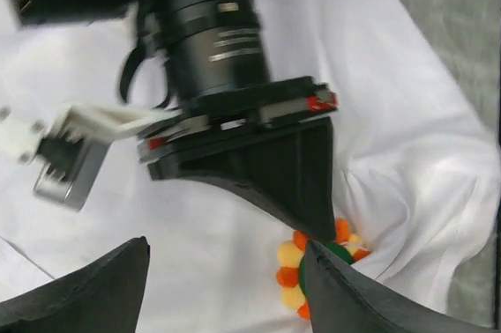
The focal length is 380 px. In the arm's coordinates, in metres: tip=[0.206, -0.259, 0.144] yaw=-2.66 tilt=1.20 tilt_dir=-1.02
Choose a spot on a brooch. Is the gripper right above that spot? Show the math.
Brooch: at (288, 276)
Going straight down, the gripper lands at: (263, 283)
Error right in the picture ≈ 0.019 m
Error up in the picture ≈ 0.002 m
Picture right, in the arm's axes = (cos(yaw), sin(yaw)) = (cos(-2.66), sin(-2.66)) = (-0.886, -0.463)
Picture up, in the arm's axes = (-sin(yaw), cos(yaw)) = (0.463, -0.886)
Move = error right · picture right + error up · picture up = 0.019 · (-0.886, -0.463) + 0.002 · (0.463, -0.886) = (-0.016, -0.011) m
New position = tip + move = (0.206, -0.259) + (-0.016, -0.011) = (0.190, -0.270) m
Distance to move = √((-0.016)² + (-0.011)²) = 0.019 m
Lined up (within 0.02 m)? 0.019 < 0.02, so yes
